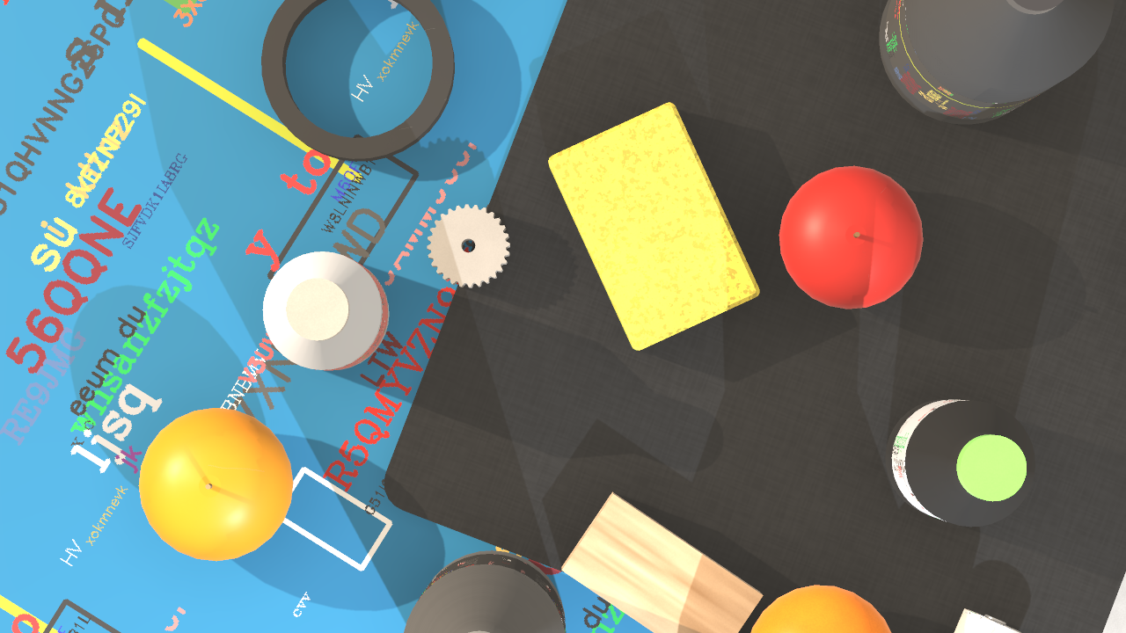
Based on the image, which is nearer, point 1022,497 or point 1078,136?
point 1022,497

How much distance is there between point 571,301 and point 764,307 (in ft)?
0.323

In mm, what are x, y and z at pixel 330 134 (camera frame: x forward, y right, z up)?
(1993, -118, 92)

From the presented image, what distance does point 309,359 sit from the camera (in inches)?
75.64

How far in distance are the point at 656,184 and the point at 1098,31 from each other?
0.949 ft

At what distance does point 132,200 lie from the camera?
201.6cm

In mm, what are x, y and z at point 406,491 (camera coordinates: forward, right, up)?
(2011, -80, -89)

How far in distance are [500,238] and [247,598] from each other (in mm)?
226

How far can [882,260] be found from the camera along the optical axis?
6.400ft

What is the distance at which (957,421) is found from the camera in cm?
185.2

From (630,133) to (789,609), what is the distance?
0.251 metres

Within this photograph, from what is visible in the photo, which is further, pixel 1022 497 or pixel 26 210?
pixel 26 210

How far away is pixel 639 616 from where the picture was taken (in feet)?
6.477

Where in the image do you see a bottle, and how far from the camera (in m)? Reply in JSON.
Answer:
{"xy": [325, 311], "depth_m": 1.890}

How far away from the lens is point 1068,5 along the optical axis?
173.7cm

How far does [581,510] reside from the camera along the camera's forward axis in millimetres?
2011

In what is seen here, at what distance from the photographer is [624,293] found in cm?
197.9
